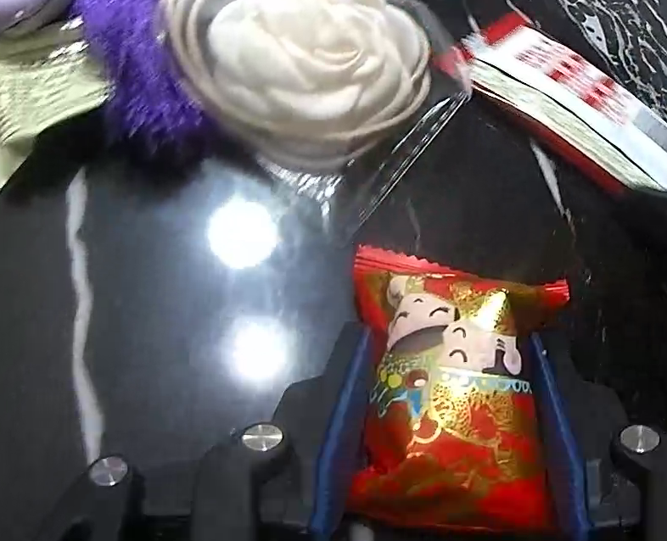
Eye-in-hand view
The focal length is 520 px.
Compute the depth of the point at (434, 200) in camera coordinates. Use millimeters. Tell me briefly. -> Its depth is about 157 millimeters.
Let me know the depth of the point at (292, 309). Use millimeters. Tell me briefly. -> That's 137 millimeters.
How far off is the point at (152, 418) from whoever took this picture? Use millimeters. Tell me briefly. -> The point at (152, 418) sits about 121 millimeters away.
In this picture, how far from the camera is the point at (378, 371)? Use millimeters. Tell me briefly. -> The camera is 110 millimeters from the point at (378, 371).
Camera-to-point at (482, 332) range? Use millimeters. Tell me briefly. -> Looks like 102 millimeters.
What's the range from the camera to the point at (641, 237)? Use millimeters. Tell me briefly. -> 154 millimeters.
